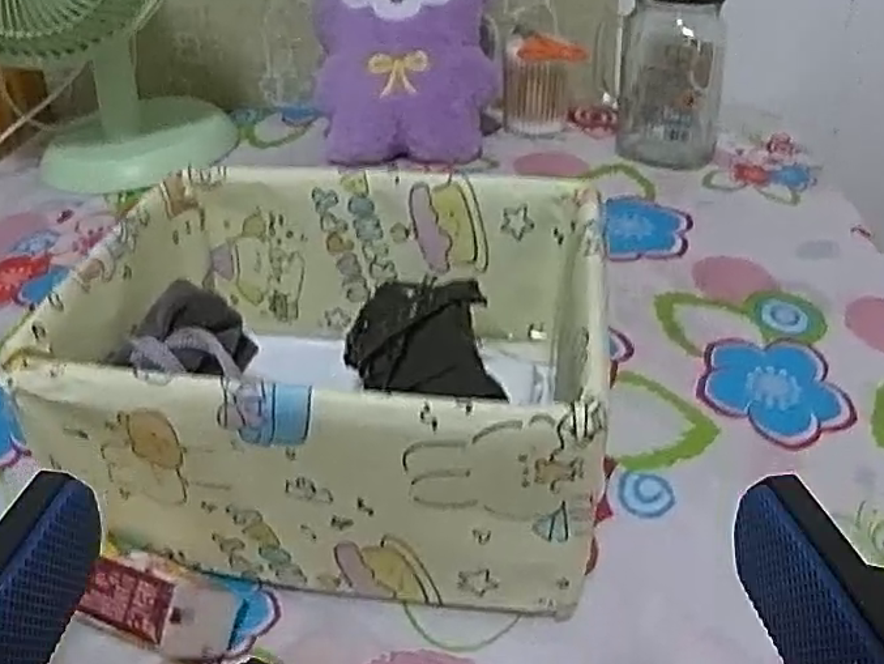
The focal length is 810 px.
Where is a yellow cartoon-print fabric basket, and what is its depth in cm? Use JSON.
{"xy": [389, 496], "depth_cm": 23.1}
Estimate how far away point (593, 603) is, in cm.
26.4
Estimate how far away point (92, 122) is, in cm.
66.1
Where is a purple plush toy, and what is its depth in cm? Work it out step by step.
Location: (404, 83)
Edges: (317, 32), (479, 32)
Size in pixels = 479 - 317 = 162 px
Physical size: about 12.6 cm
Depth = focal length * physical size / size in pixels = 810 * 12.6 / 162 = 63.0 cm
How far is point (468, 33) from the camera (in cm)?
59.7
